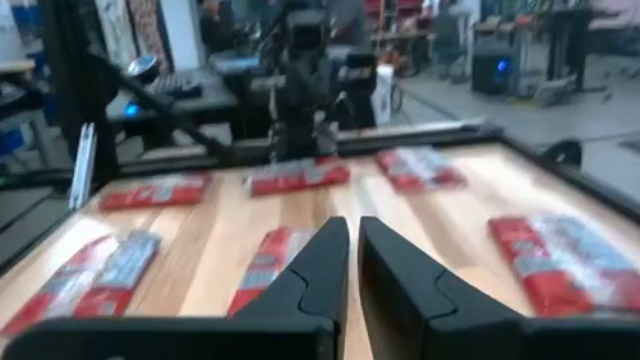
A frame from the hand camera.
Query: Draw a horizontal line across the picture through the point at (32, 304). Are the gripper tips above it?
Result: Yes.
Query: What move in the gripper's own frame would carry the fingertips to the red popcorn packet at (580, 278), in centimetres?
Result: Looks like 22.0 centimetres to the right, 16.2 centimetres down and 20.5 centimetres forward.
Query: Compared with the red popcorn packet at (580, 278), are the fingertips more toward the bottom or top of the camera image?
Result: The fingertips are closer to the top edge than the red popcorn packet at (580, 278).
